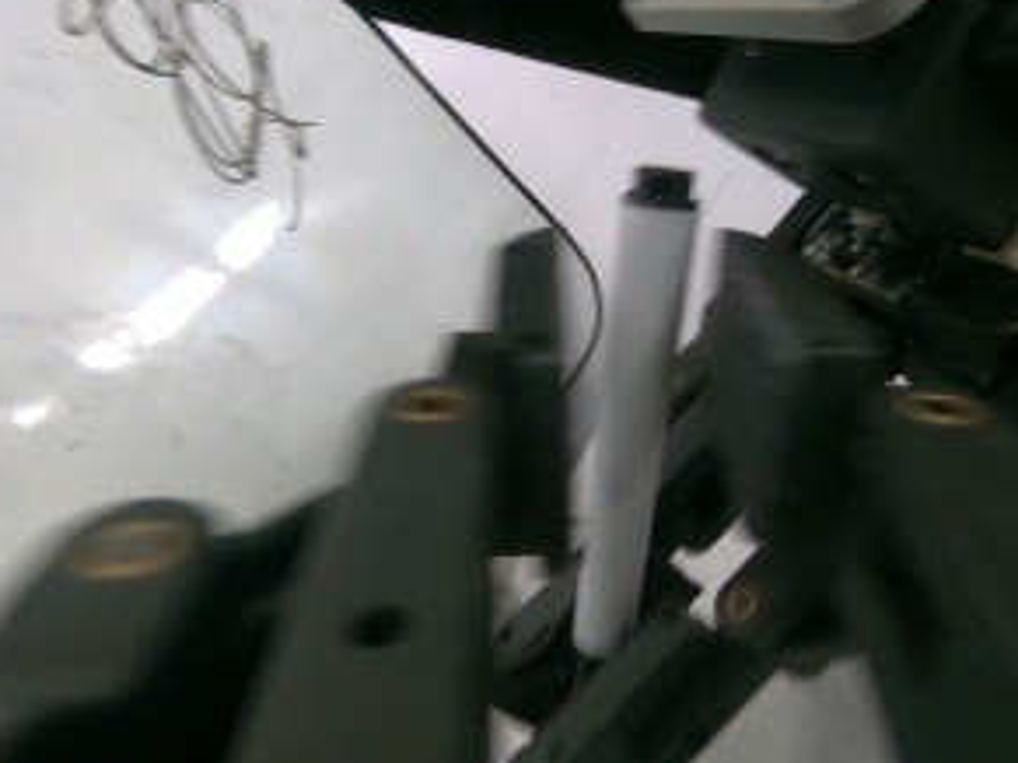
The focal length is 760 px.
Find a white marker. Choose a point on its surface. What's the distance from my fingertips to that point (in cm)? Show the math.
Where the fingertips would meet: pixel (624, 334), depth ≈ 10.8 cm
White marker: pixel (631, 383), depth ≈ 11.0 cm
Ahead = object depth - fingertip depth = 11.0 - 10.8 = 0.2 cm
Right of the fingertips ≈ 0.1 cm
Down from the fingertips ≈ 0.7 cm
Total distance = sqrt(ahead^2 + right^2 + down^2) = sqrt(0.2^2 + 0.1^2 + 0.7^2) = 0.7 cm
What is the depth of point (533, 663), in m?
0.138
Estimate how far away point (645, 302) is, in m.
0.105
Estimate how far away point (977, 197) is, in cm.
9.6
